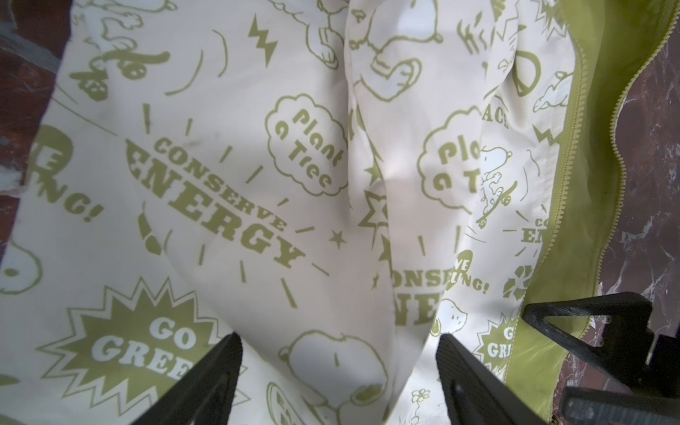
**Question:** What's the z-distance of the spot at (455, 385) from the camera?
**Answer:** About 86 mm

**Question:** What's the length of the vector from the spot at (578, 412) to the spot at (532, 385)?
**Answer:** About 117 mm

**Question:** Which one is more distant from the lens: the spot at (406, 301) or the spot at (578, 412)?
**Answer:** The spot at (578, 412)

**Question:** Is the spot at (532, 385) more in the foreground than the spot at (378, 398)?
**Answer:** No

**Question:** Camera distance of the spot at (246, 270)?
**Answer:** About 86 mm

